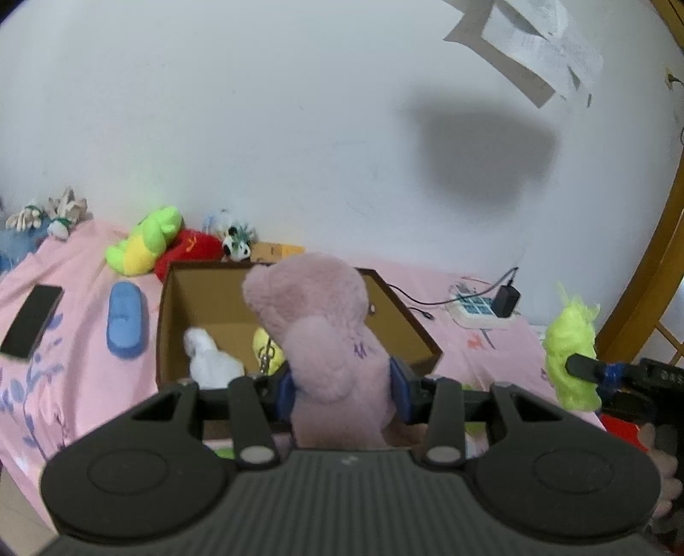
Estimate the real-world distance between the spot at (x=378, y=457) and the spot at (x=237, y=134). I need it in millimeters. Leave out the unit. Answer: 636
how much further is the spot at (x=615, y=308) than the spot at (x=378, y=457) from the cam
I need it in millimeters. Leave out the unit. Answer: 1142
Please estimate how far the spot at (x=259, y=166) lies from the spot at (x=503, y=229). I need it in millimeters. Leave out the unit. Answer: 649
Distance of the spot at (x=503, y=229) from the lens? I need it in millimeters. Leave out the unit. Answer: 807
how far away is the spot at (x=585, y=293) from the camera in this shot
I need it in millimeters. Leave out the unit. Answer: 1066
Say which is nearer to the lens: the spot at (x=160, y=378) or the spot at (x=237, y=134). Answer: spot at (x=160, y=378)
The spot at (x=259, y=166) — depth? I need it in millimeters. Leave out the unit. Answer: 597
Now find how far the spot at (x=585, y=293) is from the spot at (x=160, y=378). I need it in millimeters. Leave out the unit. Answer: 1411
